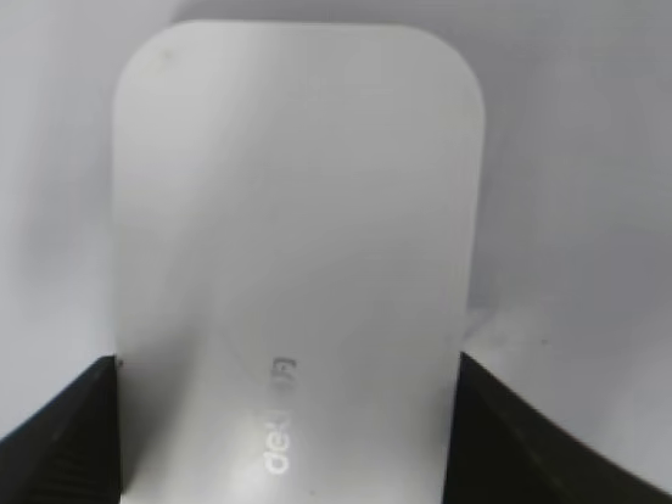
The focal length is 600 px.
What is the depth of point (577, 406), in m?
0.137
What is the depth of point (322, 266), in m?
0.103
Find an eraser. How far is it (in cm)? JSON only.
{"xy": [295, 280], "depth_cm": 10.4}
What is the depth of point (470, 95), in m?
0.097
